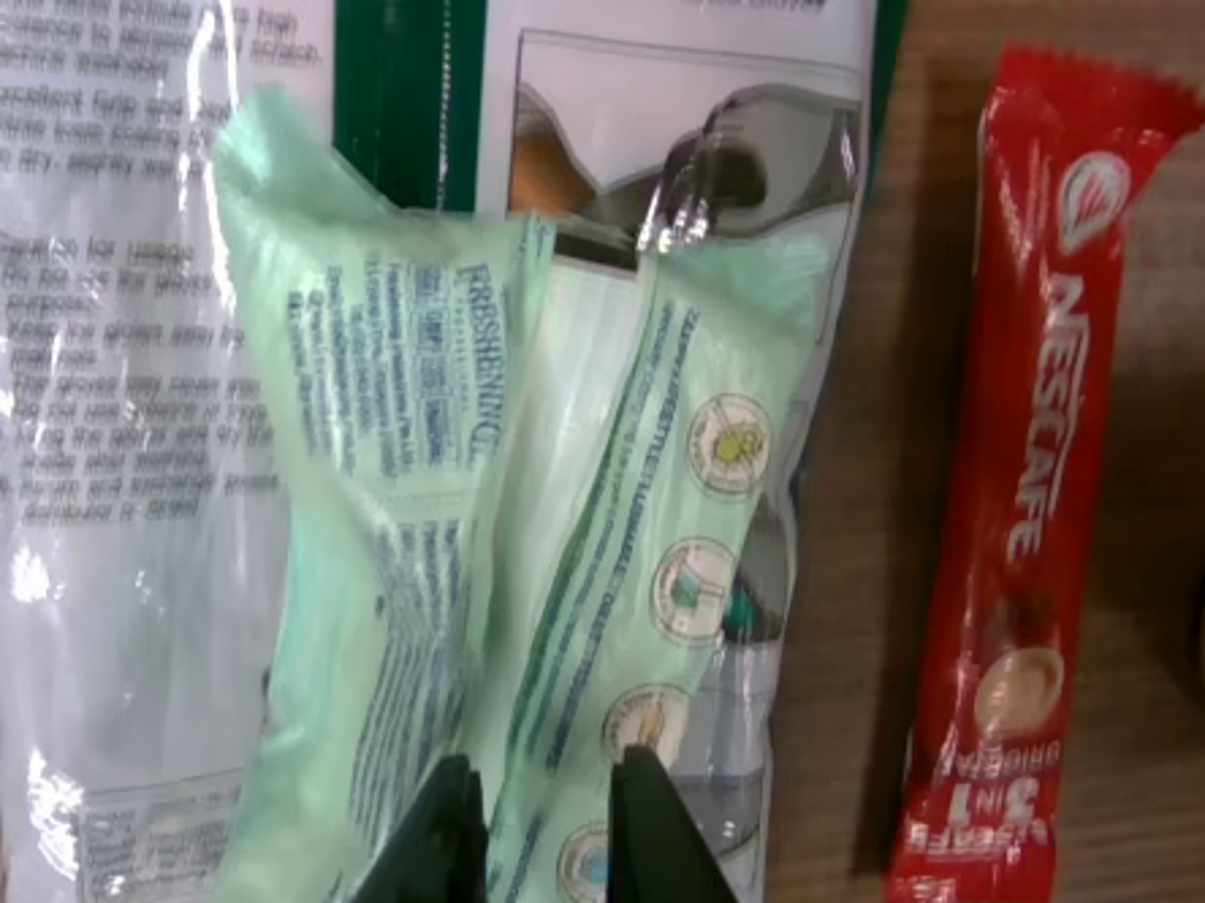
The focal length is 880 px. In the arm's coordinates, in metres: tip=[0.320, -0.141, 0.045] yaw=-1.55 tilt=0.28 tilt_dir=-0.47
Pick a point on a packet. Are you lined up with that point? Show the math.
Packet: pixel (1086, 120)
Going straight down, the gripper lands at: (526, 740)
Offset right in the image ≈ 0.090 m
Offset up in the image ≈ 0.081 m
Image right, in the arm's axes = (cos(yaw), sin(yaw)) = (cos(-1.55), sin(-1.55)) = (0.021, -1.000)
Image up, in the arm's axes = (-sin(yaw), cos(yaw)) = (1.000, 0.021)
Move = offset right * image right + offset up * image up = 0.090 * (0.021, -1.000) + 0.081 * (1.000, 0.021) = (0.083, -0.088) m
Goal = tip + move = (0.320, -0.141) + (0.083, -0.088) = (0.403, -0.229) m
Distance to move = sqrt(0.083^2 + (-0.088)^2) = 0.121 m
Lined up (within 0.02 m)? 0.121 >= 0.02, so no
